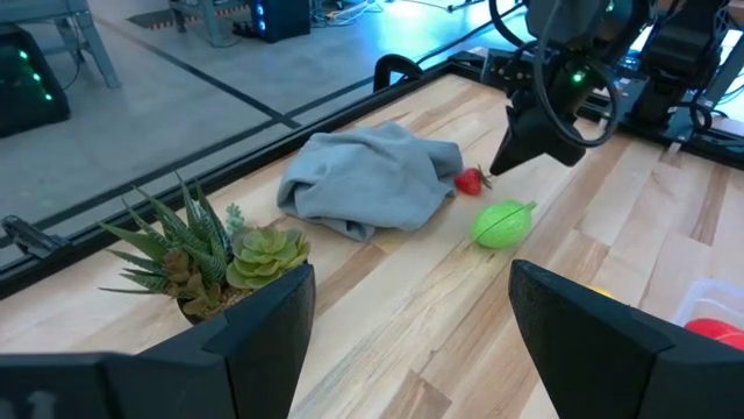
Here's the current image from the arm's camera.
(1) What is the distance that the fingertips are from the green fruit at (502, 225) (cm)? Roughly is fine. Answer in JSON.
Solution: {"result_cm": 31}
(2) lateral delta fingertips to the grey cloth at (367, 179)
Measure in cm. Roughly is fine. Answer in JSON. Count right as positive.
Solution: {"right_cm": -2}
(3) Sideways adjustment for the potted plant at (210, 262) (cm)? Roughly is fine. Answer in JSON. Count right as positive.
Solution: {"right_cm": -13}
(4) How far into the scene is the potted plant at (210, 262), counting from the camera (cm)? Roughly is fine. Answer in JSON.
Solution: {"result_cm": 27}
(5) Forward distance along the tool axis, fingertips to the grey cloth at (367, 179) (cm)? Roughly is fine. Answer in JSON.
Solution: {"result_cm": 31}
